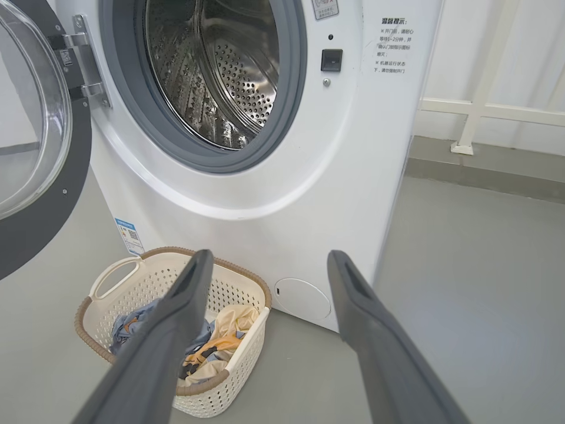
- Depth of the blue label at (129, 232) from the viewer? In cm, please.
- Roughly 63.4 cm.
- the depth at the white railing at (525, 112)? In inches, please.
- Roughly 36.6 in.
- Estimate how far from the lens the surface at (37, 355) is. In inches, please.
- Approximately 19.1 in.
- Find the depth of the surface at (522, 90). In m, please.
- 0.943 m or so.
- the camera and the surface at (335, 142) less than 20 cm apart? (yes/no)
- No.
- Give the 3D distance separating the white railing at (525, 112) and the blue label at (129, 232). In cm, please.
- Close to 117.7 cm.
